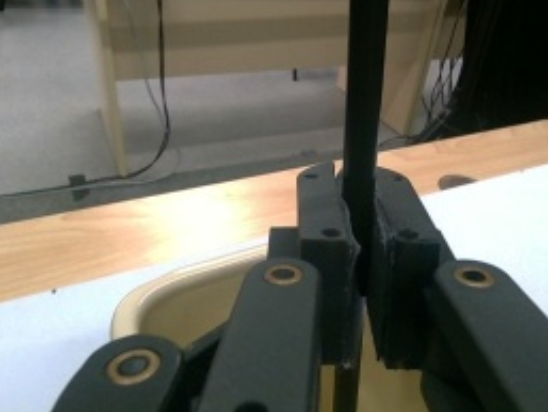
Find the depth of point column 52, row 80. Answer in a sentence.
The distance between the lens and point column 52, row 80 is 219.8 cm.
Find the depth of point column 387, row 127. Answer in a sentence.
The distance between the lens and point column 387, row 127 is 202.4 cm.
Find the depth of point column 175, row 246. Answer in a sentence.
The distance between the lens and point column 175, row 246 is 33.8 cm.
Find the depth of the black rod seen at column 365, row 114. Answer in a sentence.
The distance between the lens and the black rod seen at column 365, row 114 is 8.8 cm.
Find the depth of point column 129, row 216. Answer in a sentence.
The distance between the lens and point column 129, row 216 is 36.1 cm.
